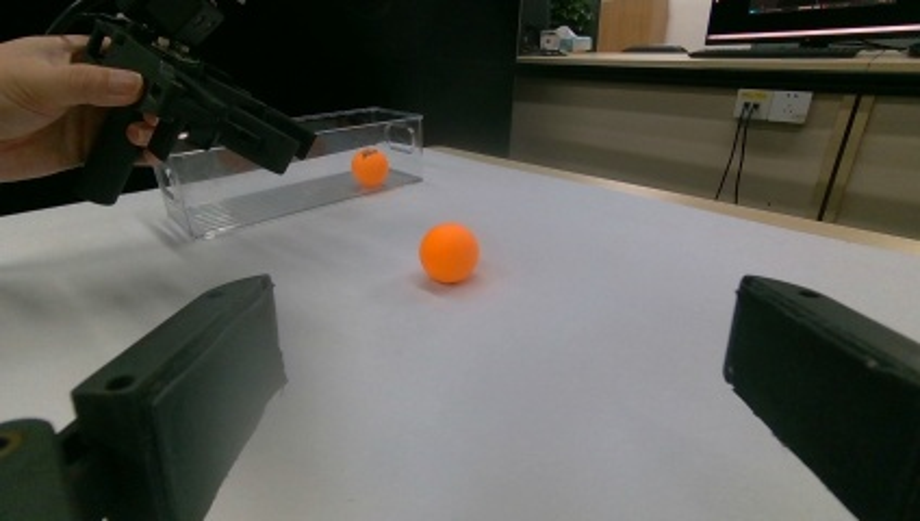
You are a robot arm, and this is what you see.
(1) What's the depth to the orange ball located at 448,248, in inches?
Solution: 11.7 in
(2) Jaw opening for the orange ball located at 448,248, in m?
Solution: 0.037 m
